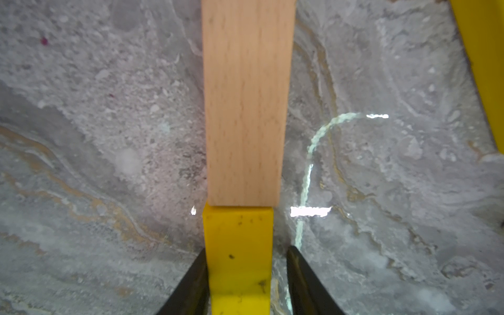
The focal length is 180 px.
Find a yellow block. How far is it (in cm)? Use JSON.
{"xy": [239, 227], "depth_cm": 7.6}
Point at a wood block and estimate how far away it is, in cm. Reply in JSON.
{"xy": [247, 29], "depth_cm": 5.5}
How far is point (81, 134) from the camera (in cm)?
7.6
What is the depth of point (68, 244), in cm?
9.1
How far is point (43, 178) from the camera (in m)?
0.081
